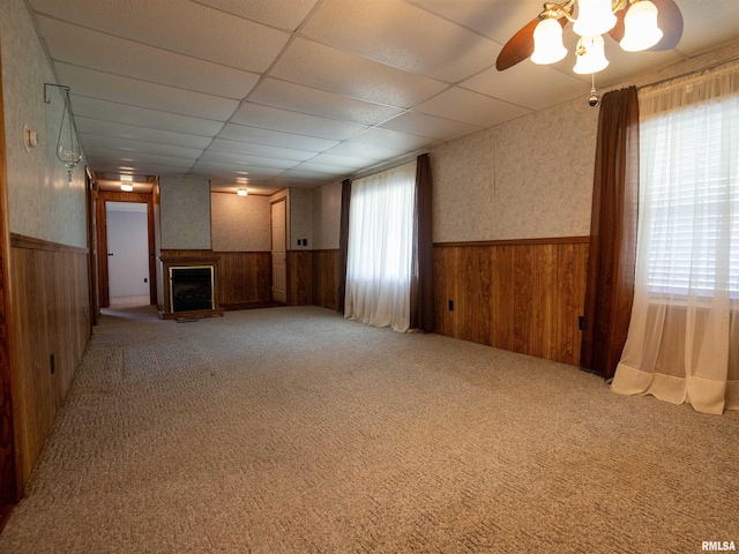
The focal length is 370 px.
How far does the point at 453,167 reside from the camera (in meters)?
4.51

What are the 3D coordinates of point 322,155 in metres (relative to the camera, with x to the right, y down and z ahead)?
(-0.64, -1.67, 5.07)

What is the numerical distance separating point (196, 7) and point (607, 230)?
127 inches

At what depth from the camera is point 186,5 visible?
6.63 ft

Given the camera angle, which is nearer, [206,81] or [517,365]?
[206,81]

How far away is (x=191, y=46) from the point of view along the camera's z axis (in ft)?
7.89

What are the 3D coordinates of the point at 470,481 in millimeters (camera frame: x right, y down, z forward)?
(455, 923, 1669)

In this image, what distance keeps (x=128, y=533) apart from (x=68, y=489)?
1.67ft

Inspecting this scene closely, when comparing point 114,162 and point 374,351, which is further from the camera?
point 114,162

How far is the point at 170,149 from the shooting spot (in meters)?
4.71

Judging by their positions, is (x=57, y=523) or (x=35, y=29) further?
(x=35, y=29)

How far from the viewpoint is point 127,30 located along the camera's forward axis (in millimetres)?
2234

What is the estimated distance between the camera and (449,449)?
6.39 feet

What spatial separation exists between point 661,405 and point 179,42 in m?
3.95

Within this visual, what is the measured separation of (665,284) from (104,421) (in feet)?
12.8

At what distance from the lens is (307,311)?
6938 millimetres

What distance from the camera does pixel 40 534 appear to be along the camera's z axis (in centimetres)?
136

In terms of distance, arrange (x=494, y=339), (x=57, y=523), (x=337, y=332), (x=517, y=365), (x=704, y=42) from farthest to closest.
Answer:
(x=337, y=332) > (x=494, y=339) > (x=517, y=365) > (x=704, y=42) > (x=57, y=523)

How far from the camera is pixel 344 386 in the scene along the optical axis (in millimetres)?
2916

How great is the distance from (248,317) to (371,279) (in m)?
2.20

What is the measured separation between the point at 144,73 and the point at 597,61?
299cm

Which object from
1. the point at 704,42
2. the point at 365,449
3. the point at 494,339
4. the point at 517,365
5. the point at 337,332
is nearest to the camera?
the point at 365,449

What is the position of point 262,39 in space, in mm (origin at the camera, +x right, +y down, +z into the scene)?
(-677, -1504, 2348)
